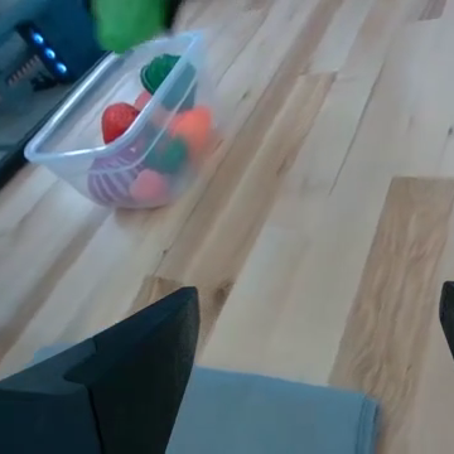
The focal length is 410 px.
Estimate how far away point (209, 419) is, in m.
0.23
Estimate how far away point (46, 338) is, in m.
0.33
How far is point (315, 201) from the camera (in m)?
0.32
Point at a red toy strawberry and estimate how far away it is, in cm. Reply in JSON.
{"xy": [120, 112], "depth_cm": 39.0}
